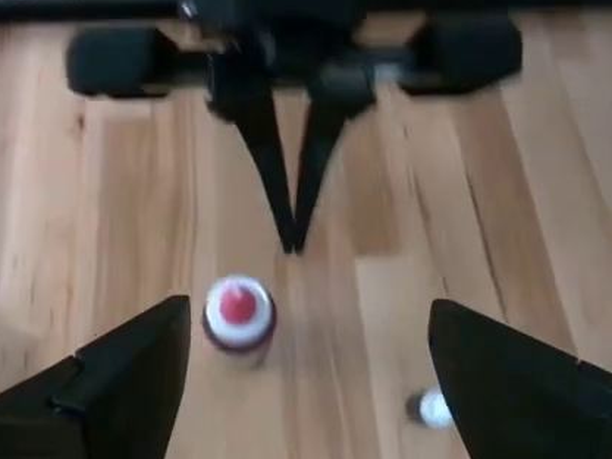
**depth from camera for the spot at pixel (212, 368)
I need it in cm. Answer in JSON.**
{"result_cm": 27.5}

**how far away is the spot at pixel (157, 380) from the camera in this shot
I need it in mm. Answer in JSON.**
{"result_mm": 80}

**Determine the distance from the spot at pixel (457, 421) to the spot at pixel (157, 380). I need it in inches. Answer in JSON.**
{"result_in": 2.3}

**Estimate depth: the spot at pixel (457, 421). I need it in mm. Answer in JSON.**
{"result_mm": 96}

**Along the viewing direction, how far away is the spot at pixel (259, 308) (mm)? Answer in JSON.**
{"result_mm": 194}

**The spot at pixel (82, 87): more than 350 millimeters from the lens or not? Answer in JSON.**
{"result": false}

